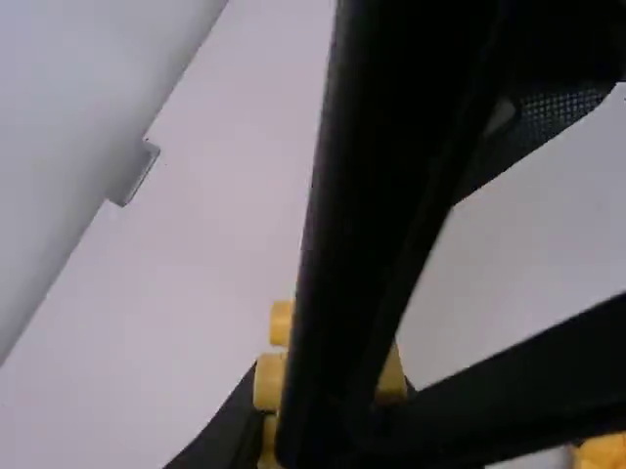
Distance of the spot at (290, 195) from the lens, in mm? 302 mm
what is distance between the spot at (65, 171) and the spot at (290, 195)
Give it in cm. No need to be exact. 22 cm
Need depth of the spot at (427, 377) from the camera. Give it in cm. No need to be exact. 23 cm
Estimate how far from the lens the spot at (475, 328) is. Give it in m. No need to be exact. 0.23 m
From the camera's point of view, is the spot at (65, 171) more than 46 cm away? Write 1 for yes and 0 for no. 0
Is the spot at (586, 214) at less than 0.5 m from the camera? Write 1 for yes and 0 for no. 1
